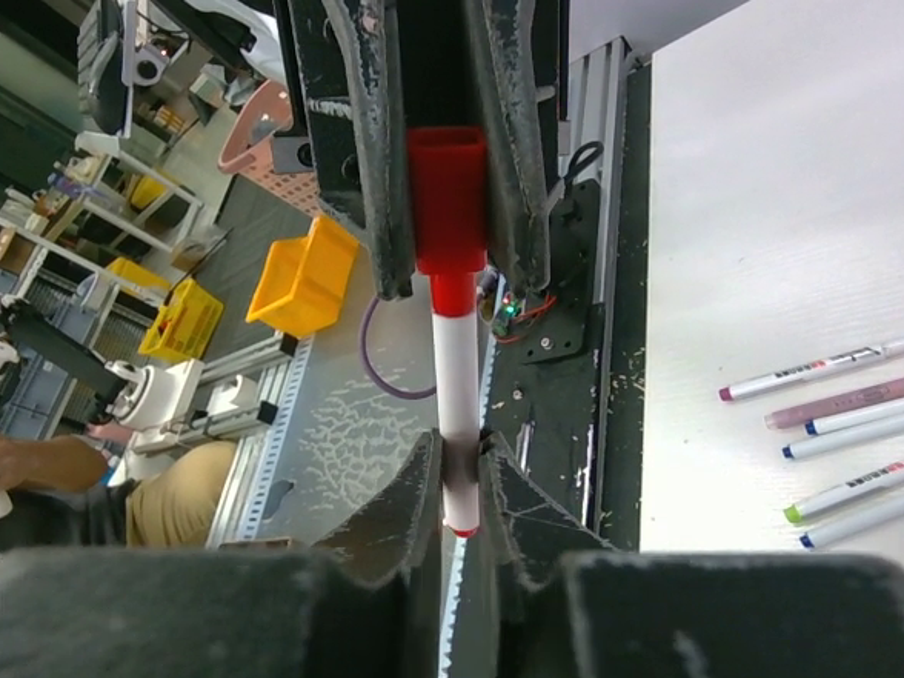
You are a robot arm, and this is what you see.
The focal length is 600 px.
<question>How far would my fingertips travel in a straight line to get to the barrel seen at (458, 362) in centimetres? Just the number.</question>
<answer>3.4</answer>
<question>In which direction and by how much should the end effector translate sideways to align with the red pen cap seen at (446, 196) in centimetres?</question>
<answer>0.2 to the left</answer>
